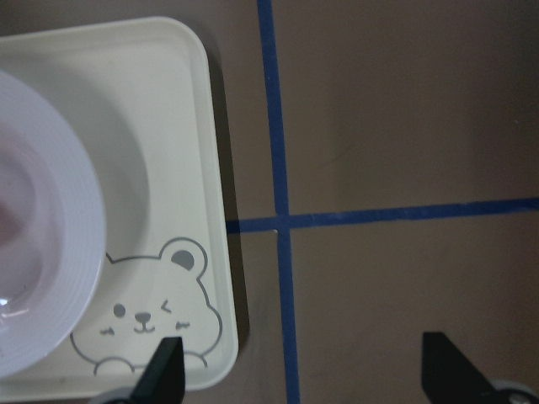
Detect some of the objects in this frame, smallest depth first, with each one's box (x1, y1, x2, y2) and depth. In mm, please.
white plastic tray: [0, 18, 237, 401], 287 mm
white plate: [0, 72, 105, 378], 295 mm

